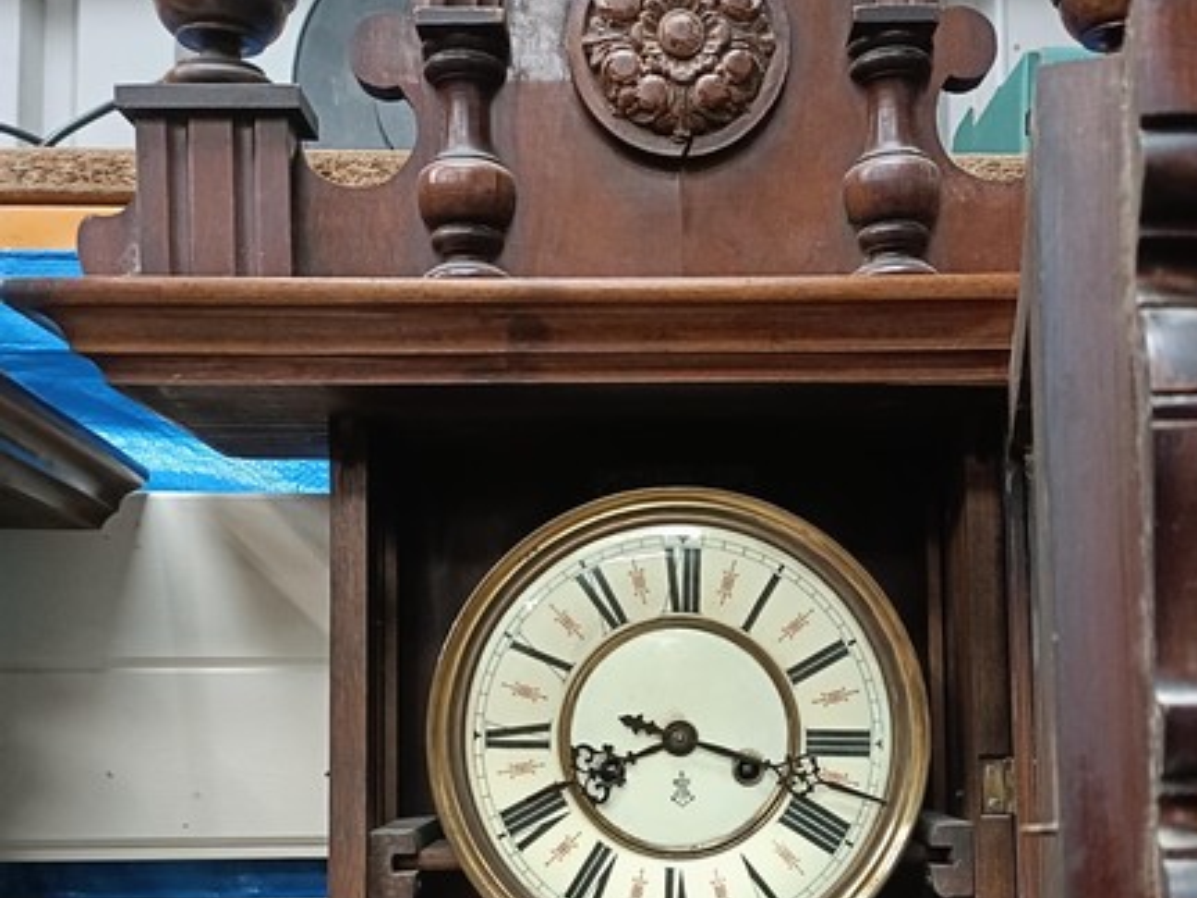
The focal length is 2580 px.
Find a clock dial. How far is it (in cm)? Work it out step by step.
Location: (680, 738)
Edge pixels: (441, 805), (918, 672)
Span in pixels = sqrt((918 - 441)^2 + (805 - 672)^2) = 495 px
Real span ≈ 18.1 cm
Distance from the camera = focal length * real span / span in pixels = 2580 * 18.1 / 495 = 94.3 cm
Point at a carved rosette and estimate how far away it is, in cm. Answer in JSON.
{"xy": [680, 51], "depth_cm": 94.9}
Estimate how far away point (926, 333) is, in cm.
89.6
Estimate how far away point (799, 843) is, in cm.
94.1
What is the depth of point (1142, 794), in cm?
64.9
